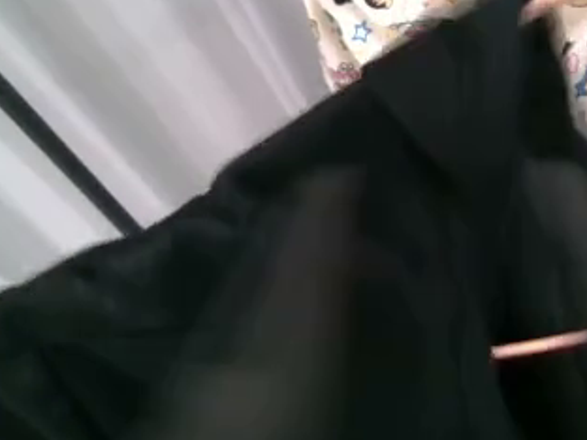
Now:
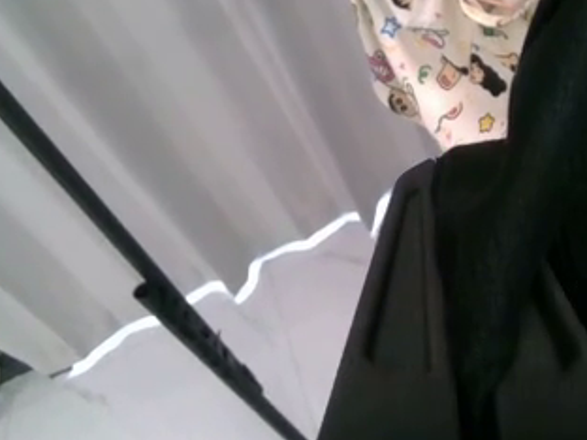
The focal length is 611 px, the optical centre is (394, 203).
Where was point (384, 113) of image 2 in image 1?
hidden
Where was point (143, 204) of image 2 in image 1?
[147, 198]
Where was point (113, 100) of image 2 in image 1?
[113, 98]
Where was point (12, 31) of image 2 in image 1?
[11, 34]
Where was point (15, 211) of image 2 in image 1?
[23, 211]
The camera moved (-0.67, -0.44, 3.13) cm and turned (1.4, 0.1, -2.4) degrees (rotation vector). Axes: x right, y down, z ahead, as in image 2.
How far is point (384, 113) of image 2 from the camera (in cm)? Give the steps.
Match in image 1: hidden, so can't triangulate
Depth by eye ≈ 157.6 cm
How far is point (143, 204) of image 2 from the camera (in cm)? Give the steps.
Match in image 1: (147, 198)
Lens distortion: small
Corrected for the turn = (147, 198) rotated by (-1.4, -0.1, 2.4) degrees = (146, 203)
Shift in x = 146 − 143 = 3 px, too small to triangulate
Depth by eye ≈ 146.8 cm
